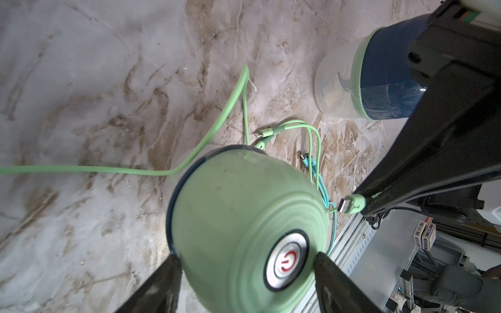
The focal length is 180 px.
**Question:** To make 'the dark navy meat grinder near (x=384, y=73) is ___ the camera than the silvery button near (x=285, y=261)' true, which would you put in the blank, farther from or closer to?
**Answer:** Farther from

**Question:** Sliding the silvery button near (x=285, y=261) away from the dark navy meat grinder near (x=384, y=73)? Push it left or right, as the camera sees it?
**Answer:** Left

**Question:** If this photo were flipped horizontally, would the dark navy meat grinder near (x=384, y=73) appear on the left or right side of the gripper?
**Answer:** Left

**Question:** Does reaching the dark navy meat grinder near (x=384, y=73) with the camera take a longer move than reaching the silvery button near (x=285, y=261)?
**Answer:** Yes

